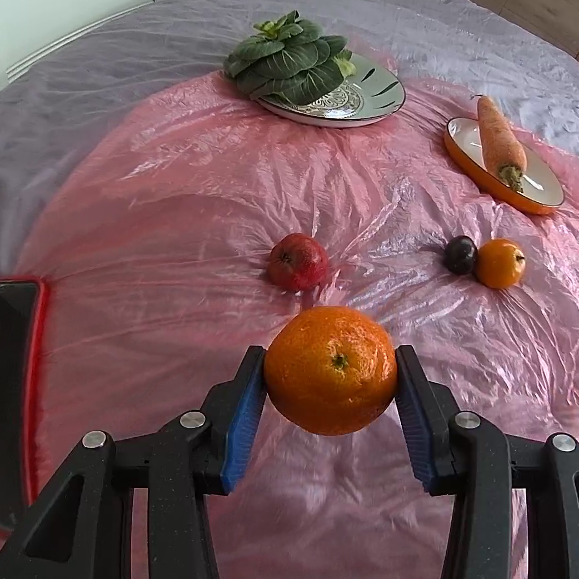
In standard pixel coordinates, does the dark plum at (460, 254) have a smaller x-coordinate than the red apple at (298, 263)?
No
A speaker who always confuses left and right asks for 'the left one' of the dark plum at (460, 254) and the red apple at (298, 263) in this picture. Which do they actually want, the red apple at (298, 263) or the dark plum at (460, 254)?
The dark plum
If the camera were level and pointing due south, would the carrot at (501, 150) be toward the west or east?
West
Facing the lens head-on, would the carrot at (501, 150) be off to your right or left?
Left
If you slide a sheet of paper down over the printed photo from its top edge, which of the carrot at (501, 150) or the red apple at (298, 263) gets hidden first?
The carrot
